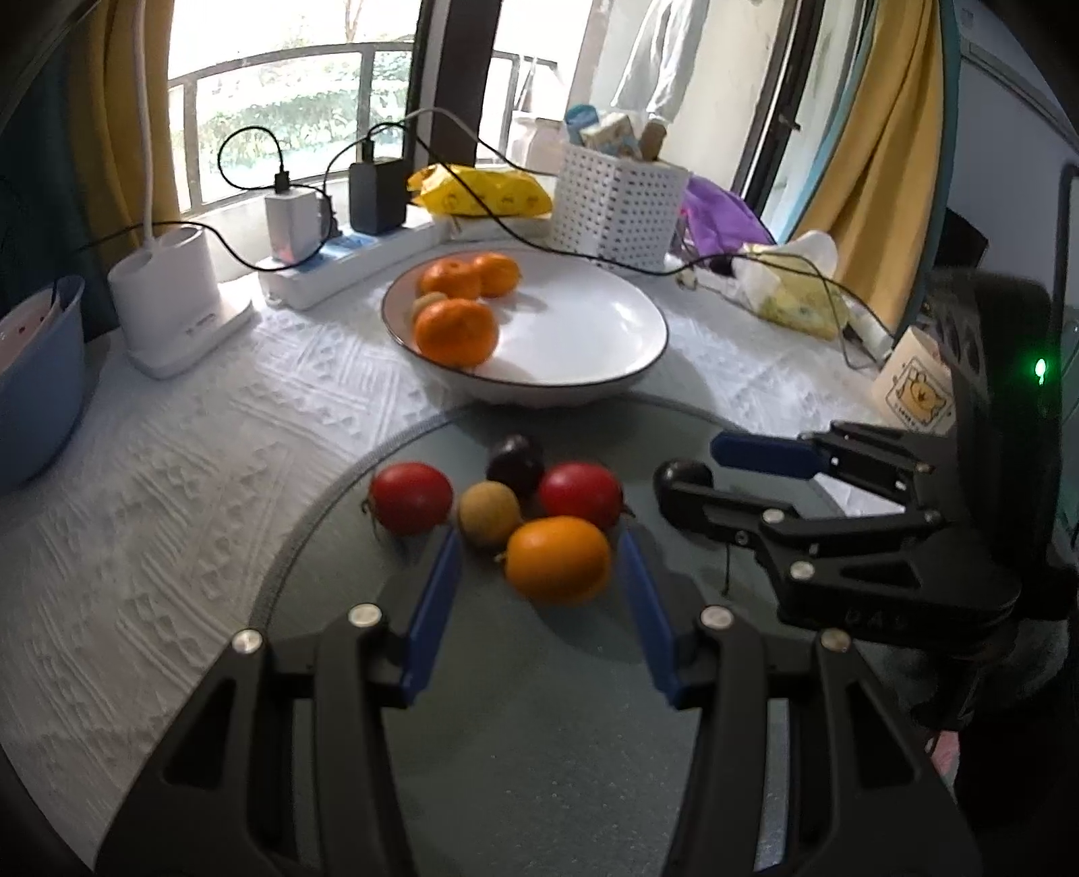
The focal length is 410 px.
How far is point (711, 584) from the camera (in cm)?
16.2
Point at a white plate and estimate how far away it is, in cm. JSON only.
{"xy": [582, 333], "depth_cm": 27.0}
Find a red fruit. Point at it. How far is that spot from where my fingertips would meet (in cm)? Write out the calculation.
Where the fingertips would meet: at (534, 544), depth ≈ 13.1 cm
Red fruit: at (586, 491), depth ≈ 15.7 cm
Ahead = object depth - fingertip depth = 15.7 - 13.1 = 2.6 cm
Right of the fingertips ≈ 2.0 cm
Down from the fingertips ≈ -1.4 cm
Straight-line distance = sqrt(ahead^2 + right^2 + down^2) = sqrt(2.6^2 + 2.0^2 + (-1.4)^2) = 3.6 cm
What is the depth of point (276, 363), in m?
0.220
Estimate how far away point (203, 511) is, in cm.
14.4
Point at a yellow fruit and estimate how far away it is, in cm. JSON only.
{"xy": [556, 558], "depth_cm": 13.2}
